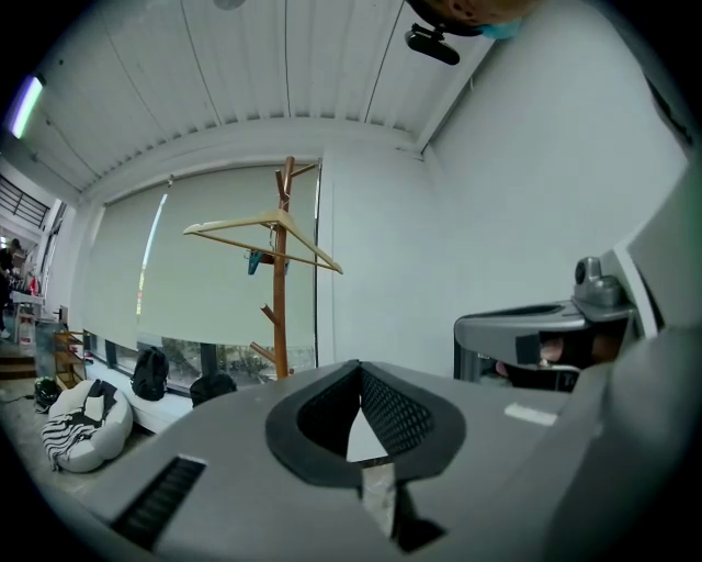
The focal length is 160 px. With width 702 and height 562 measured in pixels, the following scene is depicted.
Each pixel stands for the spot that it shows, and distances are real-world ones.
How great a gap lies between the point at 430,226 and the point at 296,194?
114.2 centimetres

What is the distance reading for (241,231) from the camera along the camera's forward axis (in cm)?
114.1

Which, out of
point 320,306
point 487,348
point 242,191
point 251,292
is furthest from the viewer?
point 242,191

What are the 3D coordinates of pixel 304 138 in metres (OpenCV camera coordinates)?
(-0.434, -1.276, 1.193)

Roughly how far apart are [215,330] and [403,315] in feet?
4.377

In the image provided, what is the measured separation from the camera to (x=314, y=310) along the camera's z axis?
44.39 inches

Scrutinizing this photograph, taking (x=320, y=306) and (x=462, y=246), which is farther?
(x=462, y=246)

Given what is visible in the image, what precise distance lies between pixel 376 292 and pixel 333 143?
4.507 ft

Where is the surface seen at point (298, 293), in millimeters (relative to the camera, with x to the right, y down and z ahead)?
(-380, 97, 1136)

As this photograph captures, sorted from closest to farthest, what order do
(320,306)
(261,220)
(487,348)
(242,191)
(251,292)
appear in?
1. (487,348)
2. (261,220)
3. (320,306)
4. (251,292)
5. (242,191)

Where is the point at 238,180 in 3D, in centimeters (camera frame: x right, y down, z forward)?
(-105.2, -92.0, 121.3)

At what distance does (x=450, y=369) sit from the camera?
1027mm

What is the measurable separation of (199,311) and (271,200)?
1.055 m

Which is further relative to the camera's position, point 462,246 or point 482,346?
point 462,246

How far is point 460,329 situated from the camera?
125 mm

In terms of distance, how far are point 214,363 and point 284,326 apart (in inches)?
47.92

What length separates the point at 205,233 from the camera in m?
0.309

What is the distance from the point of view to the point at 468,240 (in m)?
1.045

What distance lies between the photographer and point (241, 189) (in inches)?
47.33

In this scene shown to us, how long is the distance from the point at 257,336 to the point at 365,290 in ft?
2.677

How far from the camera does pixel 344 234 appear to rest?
1079 millimetres

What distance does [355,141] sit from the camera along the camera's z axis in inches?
50.58
